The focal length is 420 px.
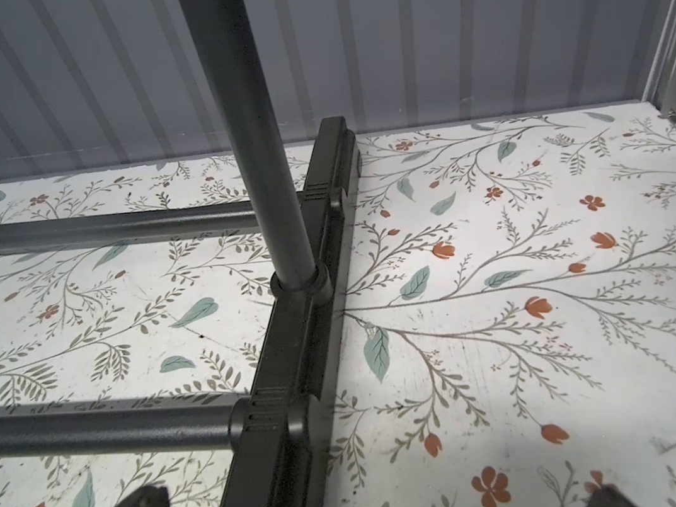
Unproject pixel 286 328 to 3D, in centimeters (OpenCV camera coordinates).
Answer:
(-2.5, 3.6, 21.6)

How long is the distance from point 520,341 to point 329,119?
23.9 centimetres

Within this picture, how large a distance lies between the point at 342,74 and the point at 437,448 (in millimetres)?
354

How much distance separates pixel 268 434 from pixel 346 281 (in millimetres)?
119

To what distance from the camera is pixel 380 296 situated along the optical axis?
0.270 m

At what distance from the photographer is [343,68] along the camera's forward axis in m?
0.432

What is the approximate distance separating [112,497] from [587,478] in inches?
8.75

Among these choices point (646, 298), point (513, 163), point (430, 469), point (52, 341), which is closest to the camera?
point (430, 469)

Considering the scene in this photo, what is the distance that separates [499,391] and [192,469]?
0.158 metres

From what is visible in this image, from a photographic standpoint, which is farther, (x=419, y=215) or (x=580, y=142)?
(x=580, y=142)

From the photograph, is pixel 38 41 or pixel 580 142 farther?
pixel 38 41

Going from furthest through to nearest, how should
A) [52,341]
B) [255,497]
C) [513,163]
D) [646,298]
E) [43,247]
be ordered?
[43,247], [513,163], [52,341], [646,298], [255,497]

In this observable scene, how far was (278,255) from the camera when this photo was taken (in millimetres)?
221

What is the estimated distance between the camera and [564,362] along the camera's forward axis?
0.211 m

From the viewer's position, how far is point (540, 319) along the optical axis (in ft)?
0.763

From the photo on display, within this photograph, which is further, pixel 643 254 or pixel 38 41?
pixel 38 41

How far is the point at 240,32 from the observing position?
0.537 feet

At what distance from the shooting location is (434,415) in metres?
0.206

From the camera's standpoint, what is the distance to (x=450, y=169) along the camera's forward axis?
0.355 metres

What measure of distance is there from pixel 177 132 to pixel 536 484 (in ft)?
1.545

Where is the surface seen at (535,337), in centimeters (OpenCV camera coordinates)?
(11.1, 4.4, 22.5)

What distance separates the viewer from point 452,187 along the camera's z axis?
0.337 m

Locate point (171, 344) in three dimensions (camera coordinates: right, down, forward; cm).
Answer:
(-10.3, 5.4, 27.8)
